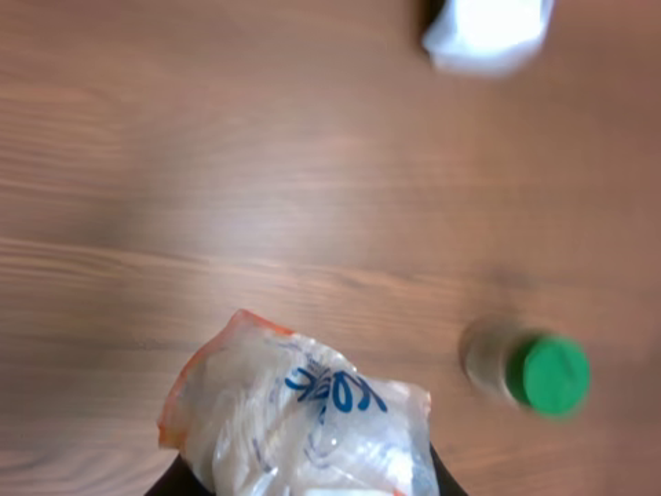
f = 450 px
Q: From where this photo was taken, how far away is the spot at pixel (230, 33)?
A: 14.5 inches.
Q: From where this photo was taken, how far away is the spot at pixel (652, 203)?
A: 20.4 inches.
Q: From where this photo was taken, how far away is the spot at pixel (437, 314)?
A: 17.0 inches.
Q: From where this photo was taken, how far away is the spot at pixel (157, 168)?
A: 13.8 inches.
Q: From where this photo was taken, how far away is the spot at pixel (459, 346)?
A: 17.4 inches.
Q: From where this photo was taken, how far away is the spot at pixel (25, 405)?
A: 12.6 inches.
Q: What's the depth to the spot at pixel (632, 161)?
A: 20.0 inches.
